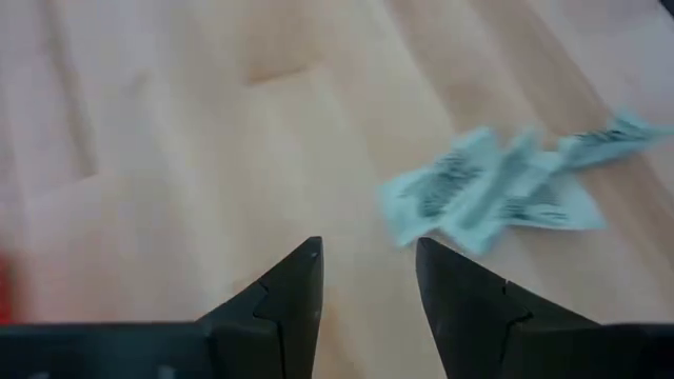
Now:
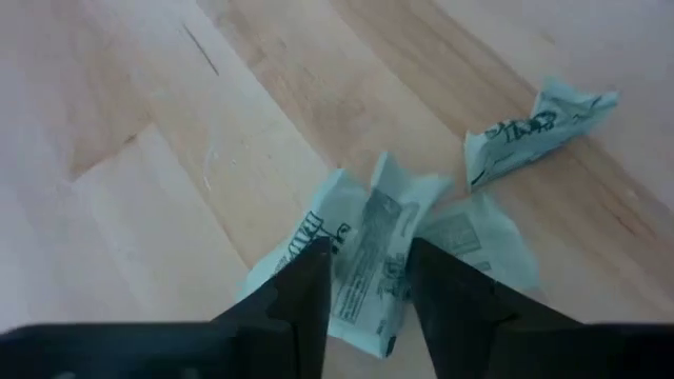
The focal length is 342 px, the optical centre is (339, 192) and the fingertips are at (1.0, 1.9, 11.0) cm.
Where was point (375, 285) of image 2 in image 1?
[493, 211]
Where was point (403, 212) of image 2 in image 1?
[528, 170]
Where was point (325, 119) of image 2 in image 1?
[456, 93]
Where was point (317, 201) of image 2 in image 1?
[463, 143]
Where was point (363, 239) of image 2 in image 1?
[494, 179]
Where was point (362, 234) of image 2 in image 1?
[495, 176]
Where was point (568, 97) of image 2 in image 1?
[633, 123]
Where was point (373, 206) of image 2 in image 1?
[510, 160]
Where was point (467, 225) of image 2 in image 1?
[551, 192]
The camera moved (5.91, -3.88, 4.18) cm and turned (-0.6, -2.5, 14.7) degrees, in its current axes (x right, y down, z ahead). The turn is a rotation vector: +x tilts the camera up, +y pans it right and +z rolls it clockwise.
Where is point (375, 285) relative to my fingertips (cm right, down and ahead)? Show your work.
Same point in image 1: (493, 211)
Lens distortion: small
With the camera's turn undone = (493, 211) rotated by (0.6, 2.5, -14.7) degrees = (510, 165)
Disparity in x = 510 - 375 = 135 px
Pixels from centre = 510 - 339 = 171 px
Depth = (focal length * move right - pixels from centre * move ahead) / disparity = (342 * 5.91 - 171 * 4.18) / 135 = (2021.22 - 714.78) / 135 = 1306.44 / 135 = 9.7 cm
Right of the camera = (x - centre x) * depth / focal length = (375 - 339) * 9.7 / 342 = 1.0 cm
Down from the camera = (y - centre y) * depth / focal length = (285 - 192) * 9.7 / 342 = 2.6 cm
Offset = (right, down, depth) - fingertips = (1.0, 2.6, 9.7) - (1.0, 1.9, 11.0) = (0.0, 0.7, -1.3) cm
If I closed now, would that point be between the fingertips? yes
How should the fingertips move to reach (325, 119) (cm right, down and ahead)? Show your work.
Same point in image 1: (456, 93)
Lens distortion: small
With the camera's turn undone = (456, 93) rotated by (0.6, 2.5, -14.7) degrees = (443, 59)
Disparity in x = 443 - 325 = 118 px
Pixels from centre = 443 - 339 = 104 px
Depth = (focal length * move right - pixels from centre * move ahead) / disparity = (342 * 5.91 - 104 * 4.18) / 118 = (2021.22 - 434.72) / 118 = 1586.5 / 118 = 13.4 cm
Right of the camera = (x - centre x) * depth / focal length = (325 - 339) * 13.4 / 342 = -0.5 cm
Down from the camera = (y - centre y) * depth / focal length = (119 - 192) * 13.4 / 342 = -2.9 cm
Offset = (right, down, depth) - fingertips = (-0.5, -2.9, 13.4) - (1.0, 1.9, 11.0) = (-1.5, -4.8, 2.4) cm
If I closed now, would that point be between the fingertips? no
